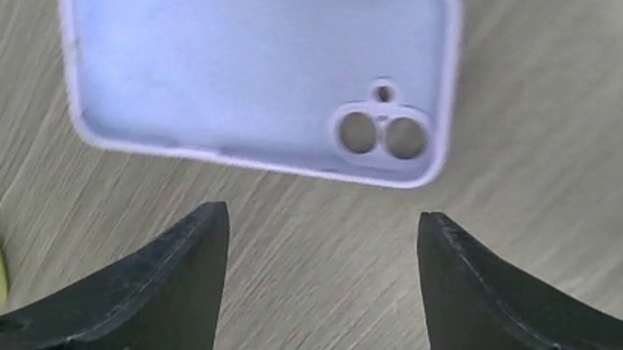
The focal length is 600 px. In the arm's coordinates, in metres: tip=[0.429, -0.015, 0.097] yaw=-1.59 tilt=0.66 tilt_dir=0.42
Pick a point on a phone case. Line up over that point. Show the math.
Phone case: pixel (290, 67)
Where the gripper would land: (392, 146)
Gap right in the image: about -0.040 m
Gap up in the image: about 0.028 m
Image right, in the arm's axes = (cos(yaw), sin(yaw)) = (cos(-1.59), sin(-1.59)) = (-0.019, -1.000)
Image up, in the arm's axes = (-sin(yaw), cos(yaw)) = (1.000, -0.019)
Move = gap right * image right + gap up * image up = -0.040 * (-0.019, -1.000) + 0.028 * (1.000, -0.019) = (0.029, 0.039) m
Target = tip + move = (0.429, -0.015) + (0.029, 0.039) = (0.458, 0.024) m
Distance to move = sqrt(0.029^2 + 0.039^2) = 0.049 m
Already lined up (within 0.02 m)? 0.049 >= 0.02, so no
